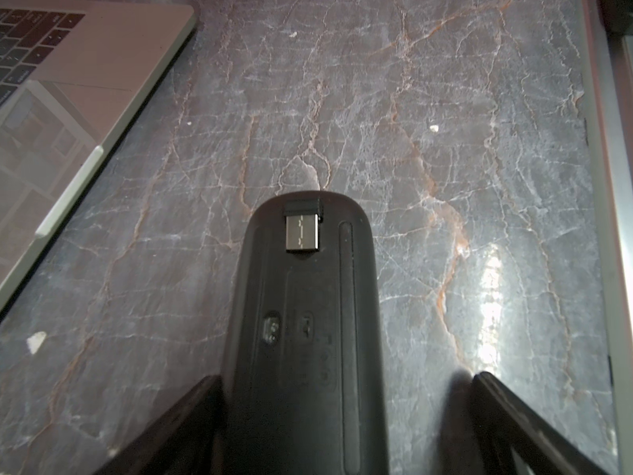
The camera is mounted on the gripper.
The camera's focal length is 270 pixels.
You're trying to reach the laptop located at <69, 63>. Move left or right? The answer is left.
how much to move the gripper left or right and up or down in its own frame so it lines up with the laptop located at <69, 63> Move the gripper 19.5 cm to the left and 10.5 cm up.
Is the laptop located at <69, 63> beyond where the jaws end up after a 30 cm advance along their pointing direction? No.
